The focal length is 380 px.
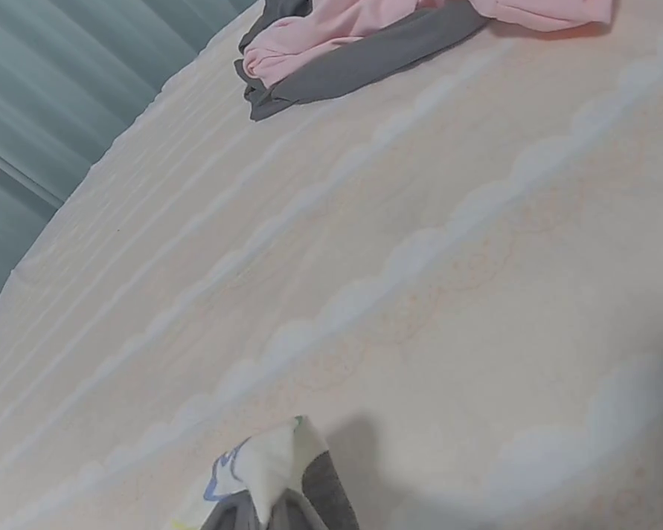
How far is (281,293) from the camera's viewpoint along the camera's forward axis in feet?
0.55

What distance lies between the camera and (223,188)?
0.27 m

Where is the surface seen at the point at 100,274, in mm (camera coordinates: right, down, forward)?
(-235, 7, 350)

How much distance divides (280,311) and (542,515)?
11.9cm

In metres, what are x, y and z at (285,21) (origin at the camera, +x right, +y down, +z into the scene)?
(-0.029, -0.193, 0.279)

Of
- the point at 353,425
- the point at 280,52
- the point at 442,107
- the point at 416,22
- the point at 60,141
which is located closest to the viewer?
the point at 353,425

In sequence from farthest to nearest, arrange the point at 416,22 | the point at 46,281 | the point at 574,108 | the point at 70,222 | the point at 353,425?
1. the point at 70,222
2. the point at 46,281
3. the point at 416,22
4. the point at 574,108
5. the point at 353,425

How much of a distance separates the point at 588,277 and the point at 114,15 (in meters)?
1.49

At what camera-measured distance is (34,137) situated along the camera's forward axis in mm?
1144

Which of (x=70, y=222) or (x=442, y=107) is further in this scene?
(x=70, y=222)

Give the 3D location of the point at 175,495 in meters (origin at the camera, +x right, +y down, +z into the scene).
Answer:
(-0.060, 0.094, 0.131)

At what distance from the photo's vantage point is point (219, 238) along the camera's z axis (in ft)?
0.76

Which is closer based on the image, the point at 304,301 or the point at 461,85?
the point at 304,301

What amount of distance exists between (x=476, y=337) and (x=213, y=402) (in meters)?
0.11

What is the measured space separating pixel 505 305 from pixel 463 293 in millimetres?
14

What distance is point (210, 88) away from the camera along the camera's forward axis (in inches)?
20.89

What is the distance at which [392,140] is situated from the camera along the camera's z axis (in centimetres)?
18.7

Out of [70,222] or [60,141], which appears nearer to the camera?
[70,222]

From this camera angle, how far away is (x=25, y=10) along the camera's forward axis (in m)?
0.91

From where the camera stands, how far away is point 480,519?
0.262ft

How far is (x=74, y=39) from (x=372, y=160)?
4.668 feet

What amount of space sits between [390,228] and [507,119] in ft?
0.22

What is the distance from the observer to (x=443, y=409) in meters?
0.10
